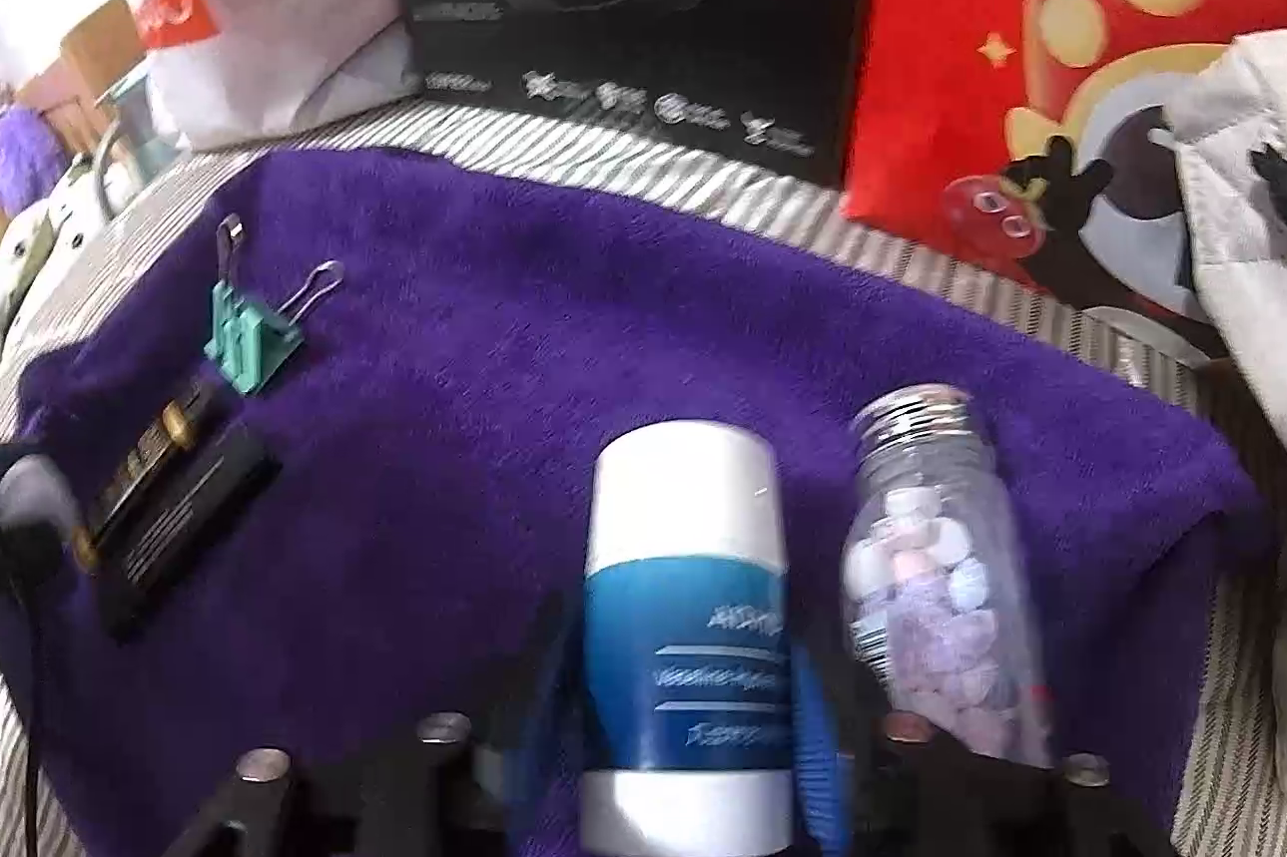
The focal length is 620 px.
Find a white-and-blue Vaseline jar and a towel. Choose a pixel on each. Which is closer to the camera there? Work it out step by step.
White-and-blue Vaseline jar: pixel (688, 664), depth ≈ 8.9 cm
Towel: pixel (504, 326), depth ≈ 16.8 cm
Comparison: 8.9 < 16.8
Closer to the camera: white-and-blue Vaseline jar
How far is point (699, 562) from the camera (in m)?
0.10
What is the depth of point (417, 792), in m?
0.06
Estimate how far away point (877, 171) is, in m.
0.18
